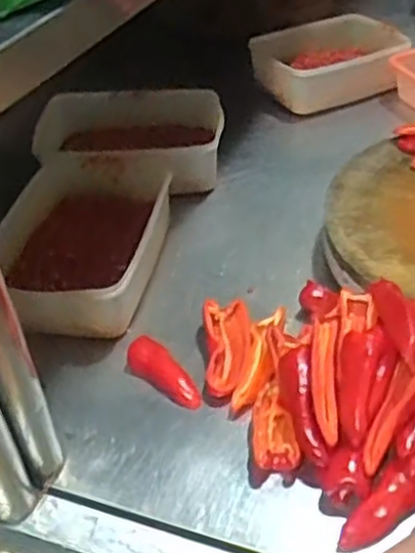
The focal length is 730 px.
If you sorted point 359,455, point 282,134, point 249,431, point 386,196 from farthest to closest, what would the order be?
1. point 282,134
2. point 386,196
3. point 249,431
4. point 359,455

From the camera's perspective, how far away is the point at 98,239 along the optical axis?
984 mm

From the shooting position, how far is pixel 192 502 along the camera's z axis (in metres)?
0.683

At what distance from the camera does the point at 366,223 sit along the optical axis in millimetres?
884

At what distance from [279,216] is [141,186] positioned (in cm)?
20.1

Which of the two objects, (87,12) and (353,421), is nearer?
(353,421)

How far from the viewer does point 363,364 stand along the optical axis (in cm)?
68.3

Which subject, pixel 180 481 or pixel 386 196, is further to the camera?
pixel 386 196

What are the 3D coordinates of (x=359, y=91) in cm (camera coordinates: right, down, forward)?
(27.8, -33.8, 130.2)

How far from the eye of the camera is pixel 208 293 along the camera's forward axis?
946 mm

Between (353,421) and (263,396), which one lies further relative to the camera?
(263,396)

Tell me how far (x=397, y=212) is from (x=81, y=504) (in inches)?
19.80

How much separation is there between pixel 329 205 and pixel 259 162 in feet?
0.942

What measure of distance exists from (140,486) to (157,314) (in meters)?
0.264

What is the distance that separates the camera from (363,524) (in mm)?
636

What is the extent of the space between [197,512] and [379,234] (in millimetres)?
395

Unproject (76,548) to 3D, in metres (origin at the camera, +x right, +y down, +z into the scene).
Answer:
(-0.115, 0.244, 0.677)

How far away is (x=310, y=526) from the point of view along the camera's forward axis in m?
0.654

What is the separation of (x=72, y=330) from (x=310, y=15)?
1.135 m

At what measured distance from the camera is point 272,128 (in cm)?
125.5

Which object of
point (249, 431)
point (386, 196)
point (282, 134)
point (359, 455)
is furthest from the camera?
point (282, 134)

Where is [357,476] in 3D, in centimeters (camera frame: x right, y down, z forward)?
(13.6, 18.1, 65.0)

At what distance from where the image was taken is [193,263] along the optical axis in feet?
3.242
